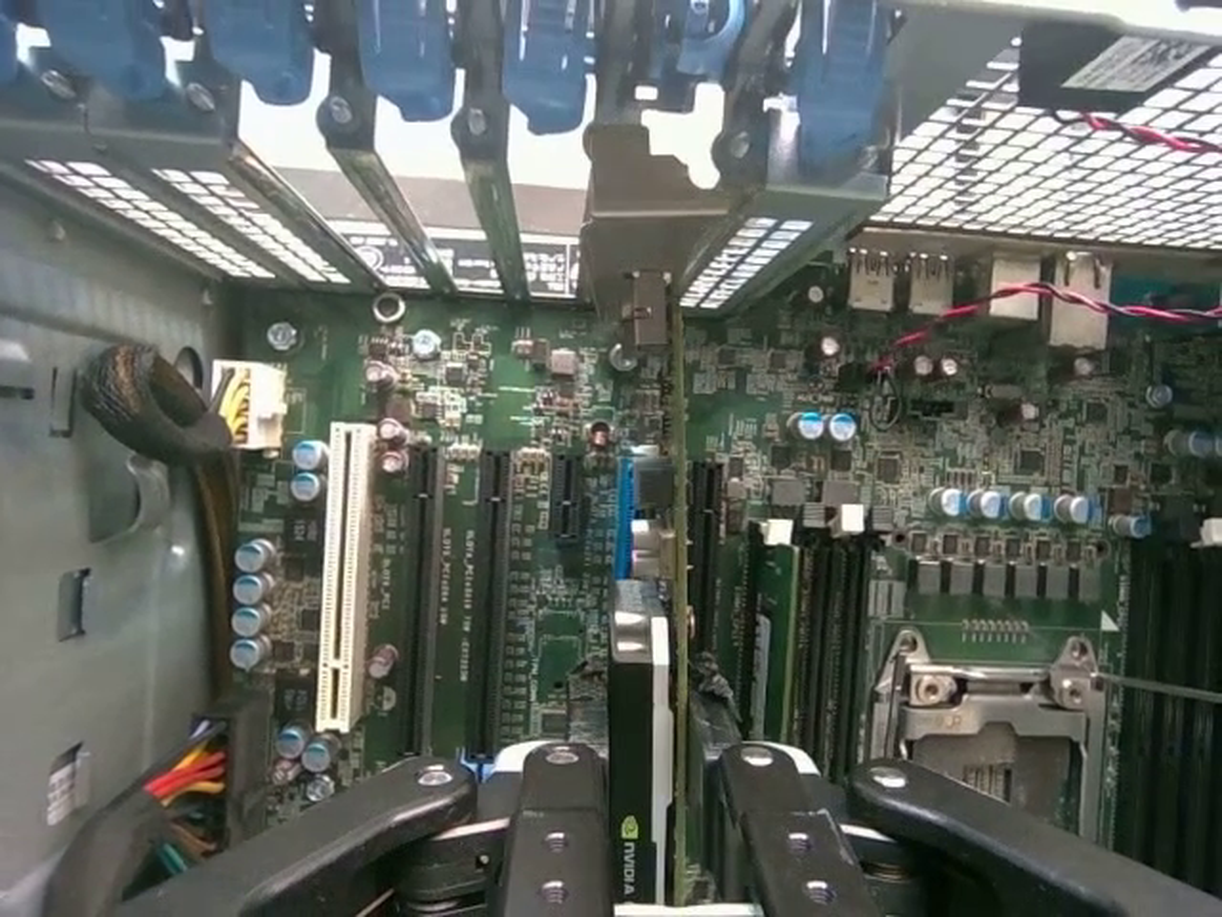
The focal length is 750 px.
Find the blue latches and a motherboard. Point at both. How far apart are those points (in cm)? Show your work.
Blue latches: pixel (554, 58), depth ~ 10.3 cm
Motherboard: pixel (535, 480), depth ~ 22.4 cm
Gap in the image plane ~ 6.2 cm
Depth gap = 22.4 - 10.3 = 12.1 cm
Distance = sqrt(gap in the image plane**2 + depth gap**2) = sqrt(6.2**2 + 12.1**2) = 13.6 cm
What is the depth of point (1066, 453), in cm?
23.4
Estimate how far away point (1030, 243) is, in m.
0.198
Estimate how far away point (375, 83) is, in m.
0.104
